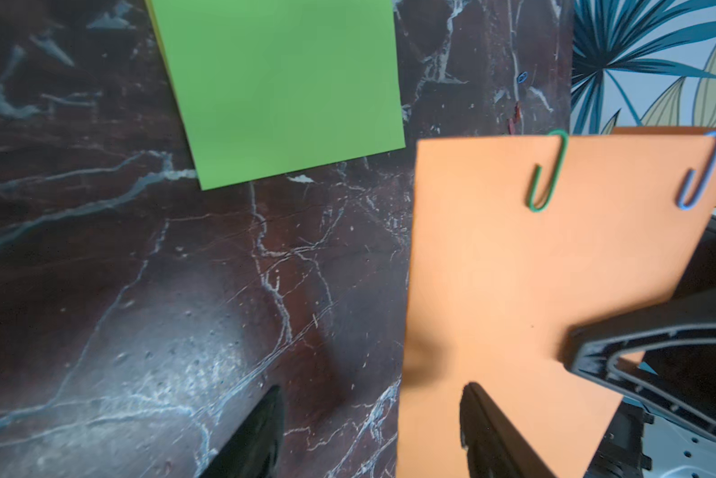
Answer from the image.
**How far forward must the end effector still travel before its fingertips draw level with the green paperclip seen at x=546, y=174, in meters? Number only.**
0.019

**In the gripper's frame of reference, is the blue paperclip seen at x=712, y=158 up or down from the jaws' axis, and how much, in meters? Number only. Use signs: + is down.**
-0.064

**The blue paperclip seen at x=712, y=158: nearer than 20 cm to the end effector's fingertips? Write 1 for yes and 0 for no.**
1

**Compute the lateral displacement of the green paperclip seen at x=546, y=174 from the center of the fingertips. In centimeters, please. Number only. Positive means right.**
4.8

